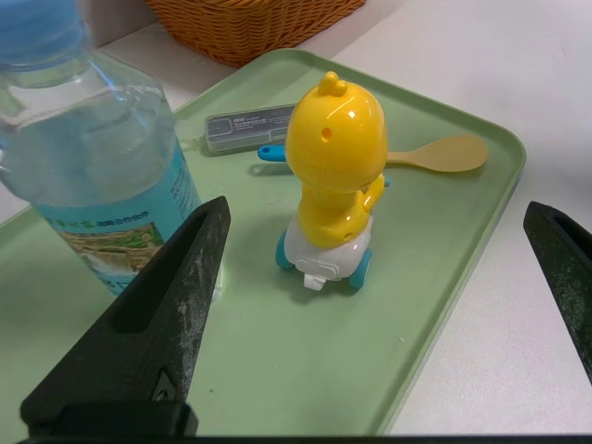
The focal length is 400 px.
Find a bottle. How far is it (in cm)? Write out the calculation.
Position in the image: (86, 155)
Opposite edges: (0, 181), (121, 61)
Span in pixels = sqrt((121 - 0)^2 + (181 - 61)^2) = 170 px
Actual span: about 6.0 cm
Depth = focal length * actual span / span in pixels = 400 * 6.0 / 170 = 14.1 cm
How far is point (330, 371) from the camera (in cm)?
21.6
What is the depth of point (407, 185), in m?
0.30
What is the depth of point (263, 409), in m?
0.20
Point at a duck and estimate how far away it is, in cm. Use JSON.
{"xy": [332, 166], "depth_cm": 17.9}
